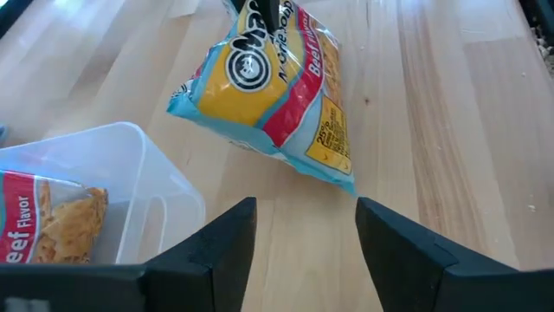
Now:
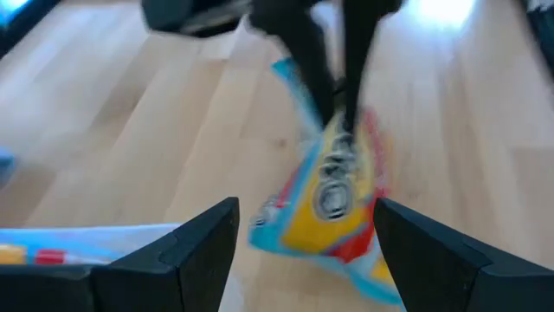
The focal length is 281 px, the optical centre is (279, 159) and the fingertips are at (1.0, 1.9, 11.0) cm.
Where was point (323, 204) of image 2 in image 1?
[239, 73]
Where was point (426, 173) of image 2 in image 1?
[379, 82]
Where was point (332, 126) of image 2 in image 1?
[245, 5]
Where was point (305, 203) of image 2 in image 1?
[217, 67]
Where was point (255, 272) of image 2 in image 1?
[219, 181]
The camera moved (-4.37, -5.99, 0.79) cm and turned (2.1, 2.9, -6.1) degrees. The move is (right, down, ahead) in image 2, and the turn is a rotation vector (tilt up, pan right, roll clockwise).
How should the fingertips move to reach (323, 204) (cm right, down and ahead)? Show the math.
Same point in image 1: (239, 73)
Lens distortion: small
Corrected for the turn = (239, 73) rotated by (-2.1, -2.9, 6.1) degrees = (234, 79)
Disparity in y = 79 - 204 = -125 px
Pixels from centre = 79 - 159 = -80 px
Depth = (focal length * move down - pixels from centre * move ahead) / disparity = (281 * (-5.99) - (-80) * 0.79) / (-125) = (-1683.19 - (-63.2)) / (-125) = -1619.99 / (-125) = 13.0 cm
Right of the camera = (x - centre x) * depth / focal length = (323 - 279) * 13.0 / 281 = 2.0 cm
Down from the camera = (y - centre y) * depth / focal length = (204 - 159) * 13.0 / 281 = 2.1 cm
Offset = (right, down, depth) - fingertips = (2.0, 2.1, 13.0) - (1.0, 1.9, 11.0) = (1.0, 0.2, 2.0) cm
Between the fingers? no
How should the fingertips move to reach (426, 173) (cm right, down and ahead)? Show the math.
Same point in image 1: (379, 82)
Lens distortion: small
Corrected for the turn = (379, 82) rotated by (-2.1, -2.9, 6.1) degrees = (369, 104)
Disparity in y = 104 - 173 = -69 px
Pixels from centre = 104 - 159 = -55 px
Depth = (focal length * move down - pixels from centre * move ahead) / disparity = (281 * (-5.99) - (-55) * 0.79) / (-69) = (-1683.19 - (-43.45)) / (-69) = -1639.74 / (-69) = 23.8 cm
Right of the camera = (x - centre x) * depth / focal length = (426 - 279) * 23.8 / 281 = 12.5 cm
Down from the camera = (y - centre y) * depth / focal length = (173 - 159) * 23.8 / 281 = 1.2 cm
Offset = (right, down, depth) - fingertips = (12.5, 1.2, 23.8) - (1.0, 1.9, 11.0) = (11.5, -0.7, 12.8) cm
Between the fingers? no
